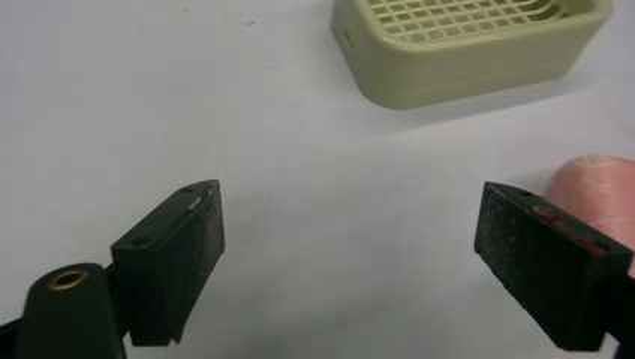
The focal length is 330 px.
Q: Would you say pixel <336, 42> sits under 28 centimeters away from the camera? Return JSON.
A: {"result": true}
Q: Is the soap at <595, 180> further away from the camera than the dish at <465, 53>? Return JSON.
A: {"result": false}
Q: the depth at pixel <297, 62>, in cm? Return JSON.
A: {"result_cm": 17.6}
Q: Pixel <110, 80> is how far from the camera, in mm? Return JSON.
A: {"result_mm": 167}
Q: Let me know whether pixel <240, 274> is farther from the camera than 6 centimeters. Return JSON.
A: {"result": true}
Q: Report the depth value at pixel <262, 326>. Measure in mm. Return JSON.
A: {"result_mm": 111}
